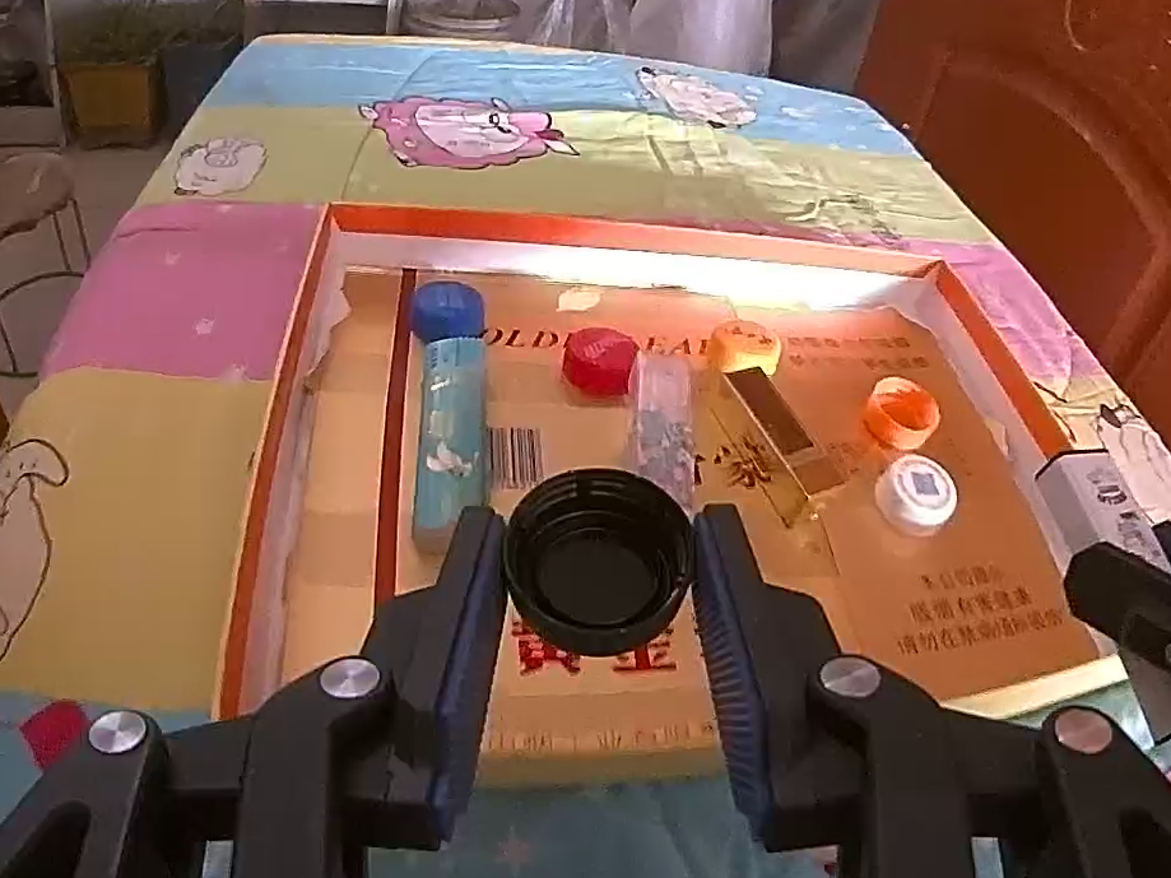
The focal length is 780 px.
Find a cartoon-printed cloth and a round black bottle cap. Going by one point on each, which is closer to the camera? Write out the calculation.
Cartoon-printed cloth: at (89, 577), depth ≈ 19.0 cm
Round black bottle cap: at (599, 548), depth ≈ 12.3 cm
Comparison: 12.3 < 19.0
Closer: round black bottle cap
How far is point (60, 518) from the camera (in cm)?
20.2
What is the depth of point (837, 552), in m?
0.26
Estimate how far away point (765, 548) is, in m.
0.25
